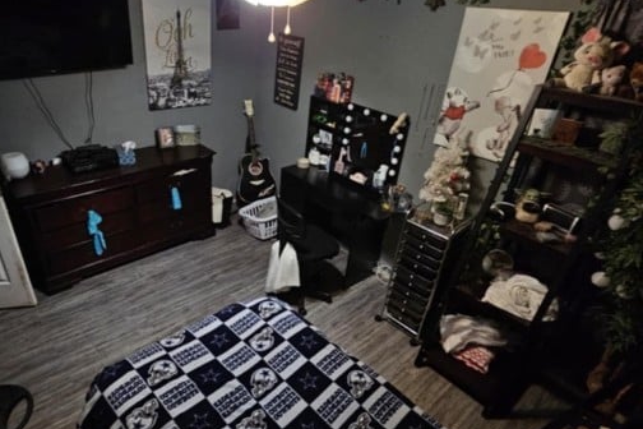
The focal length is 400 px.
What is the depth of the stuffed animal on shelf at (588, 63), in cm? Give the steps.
Opposite edges: (610, 36), (575, 92)
Physical size ≈ 28.9 cm
Size in pixels = √((610 - 575)² + (92 - 36)²) = 66 px
Depth = focal length × physical size / size in pixels = 400 × 28.9 / 66 = 175.2 cm
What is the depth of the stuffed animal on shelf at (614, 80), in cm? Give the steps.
Opposite edges: (591, 87), (632, 87)
Physical size ≈ 17.7 cm
Size in pixels = 632 - 591 = 41 px
Depth = focal length × physical size / size in pixels = 400 × 17.7 / 41 = 172.7 cm
